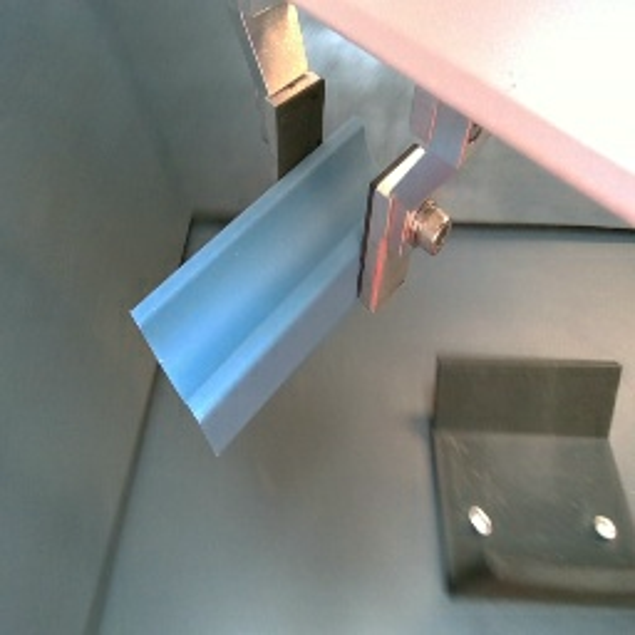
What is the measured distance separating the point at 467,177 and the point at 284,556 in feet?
0.90

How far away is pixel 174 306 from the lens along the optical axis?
11.7 cm

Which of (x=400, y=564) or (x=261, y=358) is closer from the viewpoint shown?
(x=261, y=358)

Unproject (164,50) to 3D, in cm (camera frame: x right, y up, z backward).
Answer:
(-12.6, 17.6, -33.5)

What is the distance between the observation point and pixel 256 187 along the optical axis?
13.65 inches

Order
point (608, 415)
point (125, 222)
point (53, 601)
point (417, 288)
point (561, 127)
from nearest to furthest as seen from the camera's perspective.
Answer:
point (561, 127), point (53, 601), point (608, 415), point (125, 222), point (417, 288)

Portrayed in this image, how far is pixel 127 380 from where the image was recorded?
10.71 inches

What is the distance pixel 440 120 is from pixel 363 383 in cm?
20.2

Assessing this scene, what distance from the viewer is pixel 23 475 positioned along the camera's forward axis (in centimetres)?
21.4

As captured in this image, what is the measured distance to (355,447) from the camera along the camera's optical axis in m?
0.27

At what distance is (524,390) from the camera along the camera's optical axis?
258 millimetres

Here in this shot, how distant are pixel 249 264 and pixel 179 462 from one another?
17.8 centimetres

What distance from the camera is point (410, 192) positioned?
116mm

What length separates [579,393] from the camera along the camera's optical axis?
0.26 m

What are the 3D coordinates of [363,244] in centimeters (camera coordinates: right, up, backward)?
(1.9, 2.0, -13.6)

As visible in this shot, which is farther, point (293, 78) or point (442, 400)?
point (442, 400)

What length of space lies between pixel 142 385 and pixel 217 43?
0.22 metres

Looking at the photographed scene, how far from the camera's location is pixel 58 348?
0.24 m

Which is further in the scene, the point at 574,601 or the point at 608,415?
the point at 608,415

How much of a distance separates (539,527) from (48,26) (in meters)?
0.43

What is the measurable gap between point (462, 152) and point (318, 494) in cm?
19.9

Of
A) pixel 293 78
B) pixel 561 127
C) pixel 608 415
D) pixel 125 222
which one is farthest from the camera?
pixel 125 222

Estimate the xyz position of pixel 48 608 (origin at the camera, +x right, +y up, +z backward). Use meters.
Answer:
(-0.142, -0.118, -0.209)
